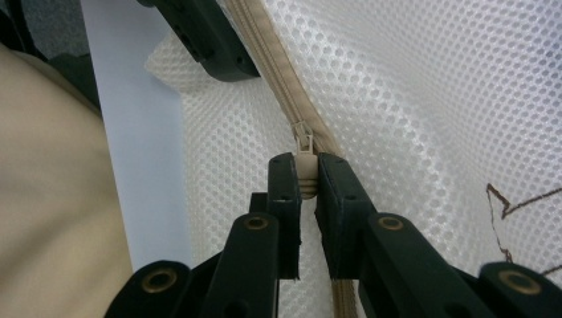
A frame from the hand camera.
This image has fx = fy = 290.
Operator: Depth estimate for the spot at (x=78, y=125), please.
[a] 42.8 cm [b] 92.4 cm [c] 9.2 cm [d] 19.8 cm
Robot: d
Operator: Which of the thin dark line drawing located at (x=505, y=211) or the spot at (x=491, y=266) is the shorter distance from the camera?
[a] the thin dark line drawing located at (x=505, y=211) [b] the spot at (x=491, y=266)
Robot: b
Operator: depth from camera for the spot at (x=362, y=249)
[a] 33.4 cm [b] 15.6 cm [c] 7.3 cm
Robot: c
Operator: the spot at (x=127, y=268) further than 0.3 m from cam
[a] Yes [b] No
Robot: b
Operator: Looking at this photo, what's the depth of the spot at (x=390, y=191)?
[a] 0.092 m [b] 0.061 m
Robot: a
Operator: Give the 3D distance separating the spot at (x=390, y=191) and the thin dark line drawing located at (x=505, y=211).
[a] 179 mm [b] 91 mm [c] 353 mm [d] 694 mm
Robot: b
